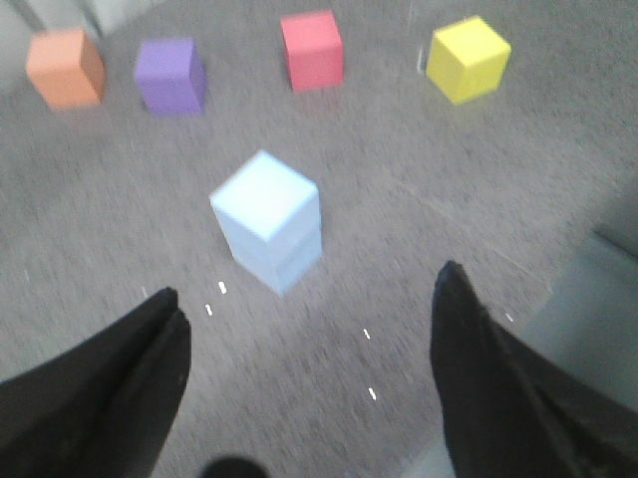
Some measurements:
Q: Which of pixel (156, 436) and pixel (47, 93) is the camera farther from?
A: Pixel (47, 93) is further away.
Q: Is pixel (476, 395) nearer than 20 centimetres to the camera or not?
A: Yes.
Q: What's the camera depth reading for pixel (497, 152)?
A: Maybe 52.6 centimetres.
